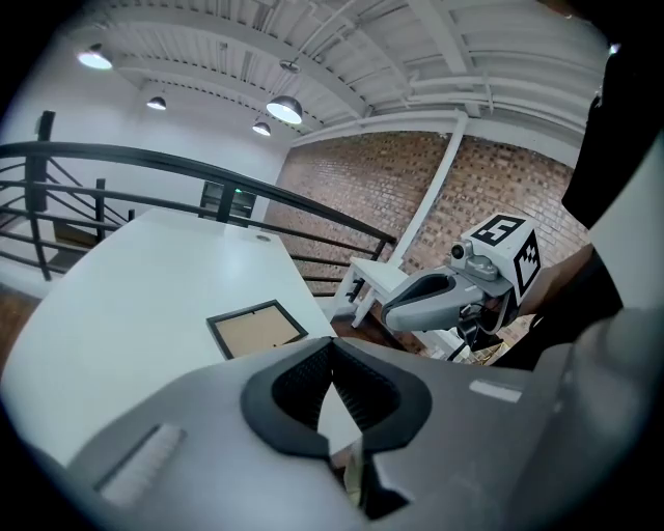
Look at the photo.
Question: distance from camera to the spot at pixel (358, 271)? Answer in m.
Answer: Depth: 0.937 m.

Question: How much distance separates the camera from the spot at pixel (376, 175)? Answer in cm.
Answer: Roughly 190.1 cm from the viewpoint.

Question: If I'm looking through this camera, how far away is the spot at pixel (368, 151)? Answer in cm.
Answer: Approximately 202.6 cm.

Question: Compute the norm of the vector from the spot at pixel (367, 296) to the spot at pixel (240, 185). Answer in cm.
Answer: Around 141.5 cm, point to point.

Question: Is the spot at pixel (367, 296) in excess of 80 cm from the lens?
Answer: Yes

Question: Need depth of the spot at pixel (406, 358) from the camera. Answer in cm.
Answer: Depth: 6.7 cm.

